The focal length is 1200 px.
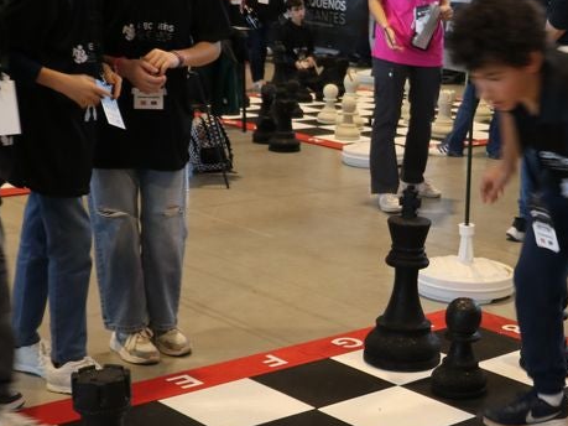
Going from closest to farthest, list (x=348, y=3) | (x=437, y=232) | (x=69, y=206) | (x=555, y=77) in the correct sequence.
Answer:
(x=555, y=77), (x=69, y=206), (x=437, y=232), (x=348, y=3)

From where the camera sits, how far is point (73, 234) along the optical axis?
3270 mm

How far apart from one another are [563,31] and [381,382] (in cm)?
174

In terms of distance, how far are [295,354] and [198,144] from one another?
2.76m

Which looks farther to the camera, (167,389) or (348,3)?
(348,3)

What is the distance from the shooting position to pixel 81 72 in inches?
125

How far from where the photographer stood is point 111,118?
3.23m

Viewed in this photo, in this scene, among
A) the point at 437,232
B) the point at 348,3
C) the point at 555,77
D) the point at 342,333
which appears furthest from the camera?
the point at 348,3

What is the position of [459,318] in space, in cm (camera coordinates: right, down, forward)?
(48, 29, 325)

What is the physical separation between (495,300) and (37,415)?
1790 mm

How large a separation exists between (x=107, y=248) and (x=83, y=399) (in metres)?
0.94

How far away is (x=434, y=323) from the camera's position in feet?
13.0

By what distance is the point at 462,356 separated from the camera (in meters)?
3.33

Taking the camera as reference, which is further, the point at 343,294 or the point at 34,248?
the point at 343,294

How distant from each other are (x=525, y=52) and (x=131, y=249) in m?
1.49

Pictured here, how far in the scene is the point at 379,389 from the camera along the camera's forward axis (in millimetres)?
3384

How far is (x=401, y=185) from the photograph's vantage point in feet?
19.8

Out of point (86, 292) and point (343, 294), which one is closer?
point (86, 292)

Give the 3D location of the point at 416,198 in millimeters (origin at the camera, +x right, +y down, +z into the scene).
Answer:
(413, -45, 3733)

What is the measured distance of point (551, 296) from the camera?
291 cm

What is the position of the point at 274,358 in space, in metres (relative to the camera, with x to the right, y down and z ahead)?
(-0.03, 0.44, 3.65)

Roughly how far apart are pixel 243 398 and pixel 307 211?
2486 mm

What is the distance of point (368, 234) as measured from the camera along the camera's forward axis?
17.3ft
